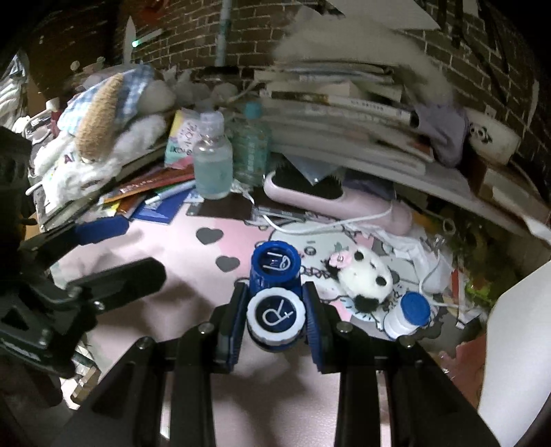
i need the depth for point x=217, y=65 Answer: 19.4 in
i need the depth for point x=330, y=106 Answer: 10.3 in
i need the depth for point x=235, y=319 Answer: 3.4 in
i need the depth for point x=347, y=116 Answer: 9.7 in
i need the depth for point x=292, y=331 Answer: 3.6 in
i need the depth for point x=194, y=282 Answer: 6.8 in
